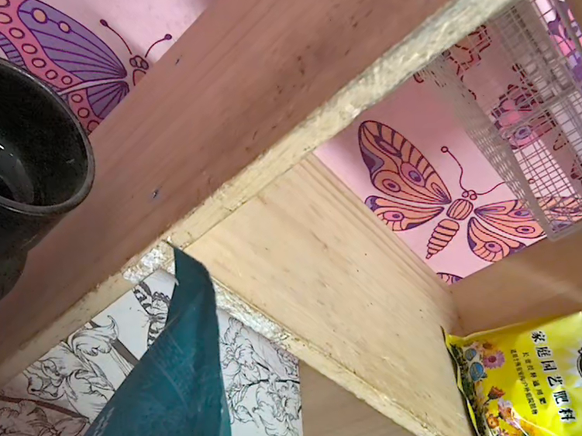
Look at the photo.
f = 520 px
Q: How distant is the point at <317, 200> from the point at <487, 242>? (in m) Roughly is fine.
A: Around 0.47 metres.
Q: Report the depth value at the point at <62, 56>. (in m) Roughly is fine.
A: Around 0.52 metres.
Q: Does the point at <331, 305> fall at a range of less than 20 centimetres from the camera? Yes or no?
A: No.
